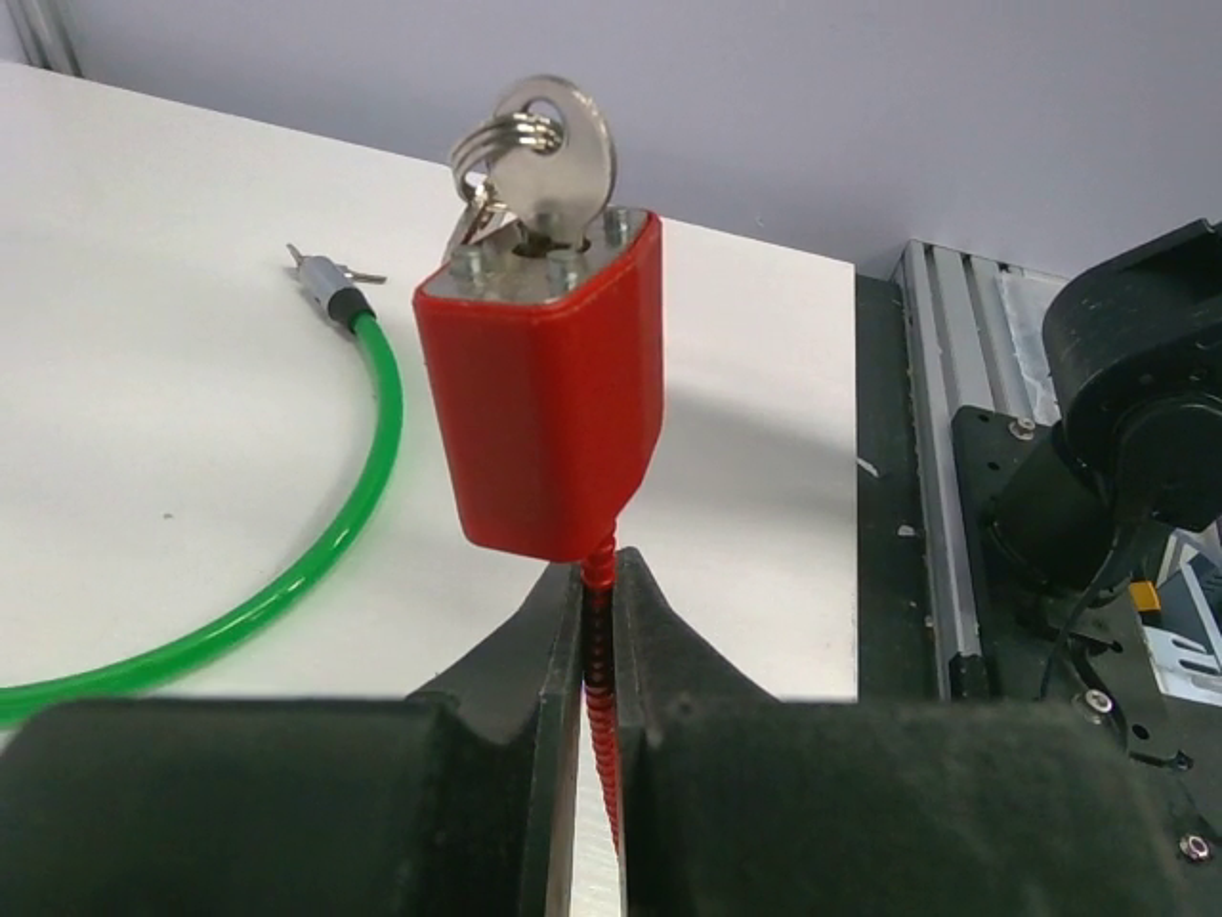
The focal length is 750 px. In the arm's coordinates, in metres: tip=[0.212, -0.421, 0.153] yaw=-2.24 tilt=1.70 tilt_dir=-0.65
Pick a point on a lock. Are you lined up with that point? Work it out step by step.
Lock: pixel (541, 306)
Spot straight below the gripper: (596, 562)
Offset right in the image ≈ -0.016 m
Offset up in the image ≈ -0.024 m, after correcting for the viewing angle (in raw pixels, the point is above the landing spot)
Image right, in the arm's axes = (cos(yaw), sin(yaw)) = (cos(-2.24), sin(-2.24)) = (-0.620, -0.784)
Image up, in the arm's axes = (-sin(yaw), cos(yaw)) = (0.784, -0.620)
Move = offset right * image right + offset up * image up = -0.016 * (-0.620, -0.784) + (-0.024) * (0.784, -0.620) = (-0.009, 0.027) m
New position = tip + move = (0.212, -0.421) + (-0.009, 0.027) = (0.203, -0.394) m
Distance to move = sqrt((-0.009)^2 + 0.027^2) = 0.028 m
Lined up (within 0.02 m)? 0.028 >= 0.02, so no
